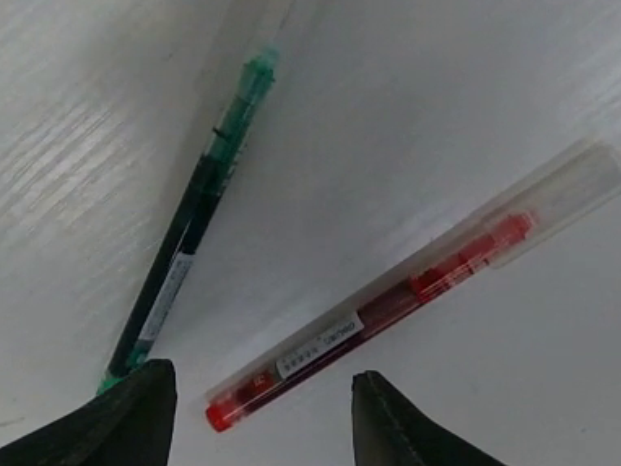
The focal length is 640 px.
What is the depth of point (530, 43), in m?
0.163
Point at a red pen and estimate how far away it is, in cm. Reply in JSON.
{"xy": [584, 177], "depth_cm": 18.1}
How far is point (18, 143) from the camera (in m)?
0.166
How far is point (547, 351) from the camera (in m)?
0.206
